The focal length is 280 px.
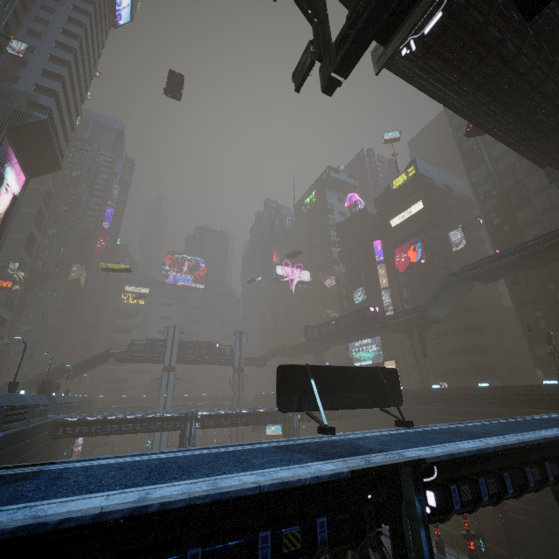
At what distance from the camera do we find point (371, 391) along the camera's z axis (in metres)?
14.8

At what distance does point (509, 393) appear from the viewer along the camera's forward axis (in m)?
27.9

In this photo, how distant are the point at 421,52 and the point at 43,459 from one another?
133ft

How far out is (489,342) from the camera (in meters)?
42.3

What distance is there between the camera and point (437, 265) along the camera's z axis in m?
46.8

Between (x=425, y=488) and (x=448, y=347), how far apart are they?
42868 millimetres

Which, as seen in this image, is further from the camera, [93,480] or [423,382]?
[423,382]

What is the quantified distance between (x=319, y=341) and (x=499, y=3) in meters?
52.8

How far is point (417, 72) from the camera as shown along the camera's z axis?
1468cm

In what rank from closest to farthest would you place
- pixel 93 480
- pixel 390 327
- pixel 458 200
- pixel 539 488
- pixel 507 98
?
pixel 93 480 < pixel 539 488 < pixel 507 98 < pixel 390 327 < pixel 458 200

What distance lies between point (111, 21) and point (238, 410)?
2916 inches

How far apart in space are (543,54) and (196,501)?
21.7 metres

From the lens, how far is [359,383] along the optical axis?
14594mm

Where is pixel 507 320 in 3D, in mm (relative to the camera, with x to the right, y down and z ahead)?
(38159, 6958, 46875)

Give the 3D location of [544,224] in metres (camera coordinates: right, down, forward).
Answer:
(32.99, -6.79, 34.78)

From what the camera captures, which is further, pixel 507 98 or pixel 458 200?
pixel 458 200

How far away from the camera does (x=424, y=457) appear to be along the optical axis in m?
7.03

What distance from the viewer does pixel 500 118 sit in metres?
16.1

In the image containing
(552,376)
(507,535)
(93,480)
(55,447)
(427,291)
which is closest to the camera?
(93,480)

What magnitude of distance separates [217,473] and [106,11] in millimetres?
74014

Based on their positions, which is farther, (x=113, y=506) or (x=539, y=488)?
(x=539, y=488)

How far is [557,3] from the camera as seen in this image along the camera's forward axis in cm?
1274

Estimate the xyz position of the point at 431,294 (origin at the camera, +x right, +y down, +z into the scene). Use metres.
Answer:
(20.43, 2.06, 37.69)
